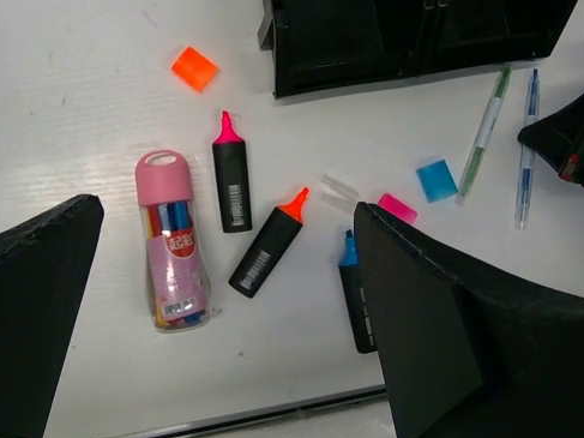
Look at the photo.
**Is the gripper pointing at the orange cap seen at (191, 66) tightly enough, meaning within 50 millimetres? Return a boolean.**
false

**quick check: the blue square seen at (437, 178) left or right of the tool tip**
right

